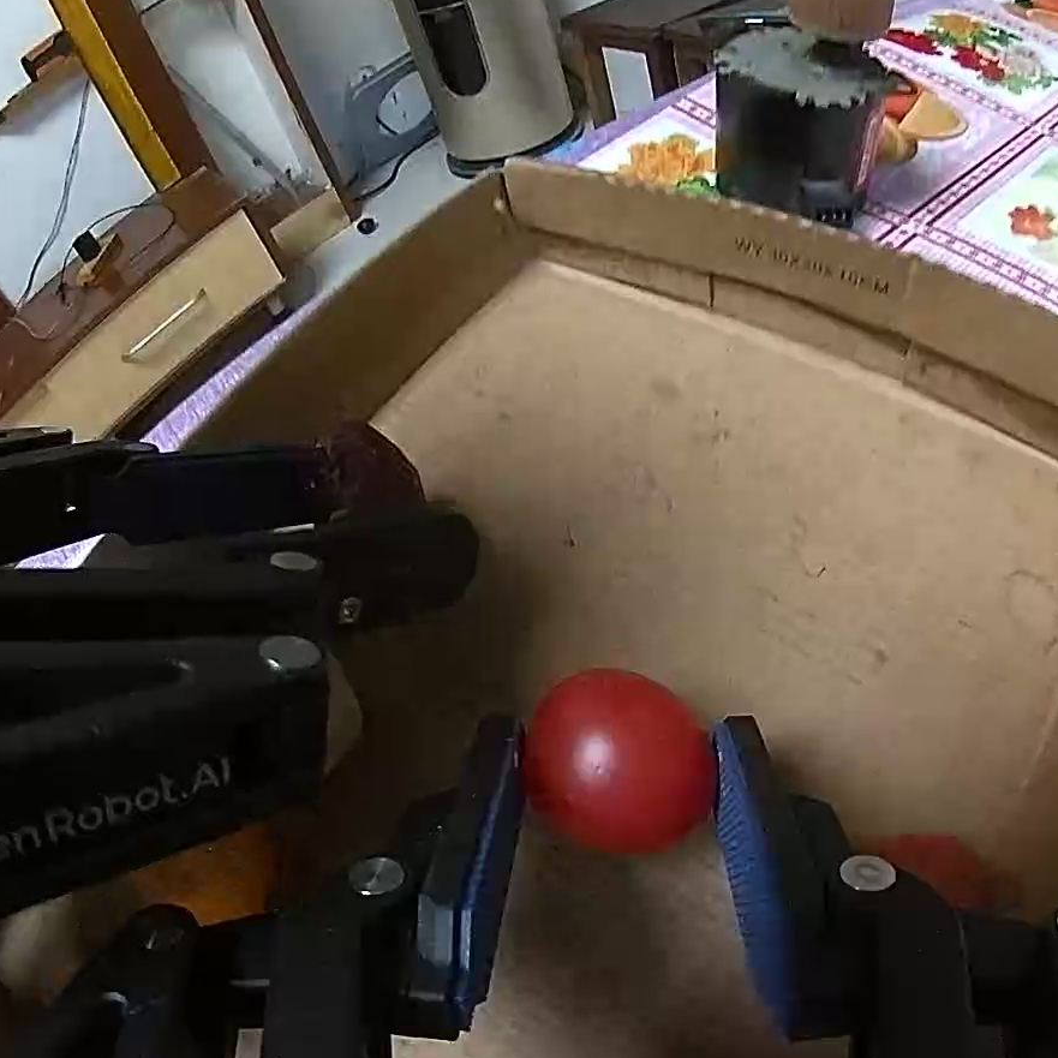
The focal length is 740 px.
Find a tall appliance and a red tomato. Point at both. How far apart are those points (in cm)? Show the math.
Tall appliance: at (447, 9), depth ≈ 134.0 cm
Red tomato: at (621, 767), depth ≈ 10.7 cm
Offset across the image ≈ 131.9 cm
Depth offset = 134.0 − 10.7 = 123.3 cm
Straight-line distance = √(offset across the image² + depth offset²) = √(131.9² + 123.3²) = 180.6 cm
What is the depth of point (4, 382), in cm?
121.2
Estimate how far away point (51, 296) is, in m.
1.364
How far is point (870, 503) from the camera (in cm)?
16.3
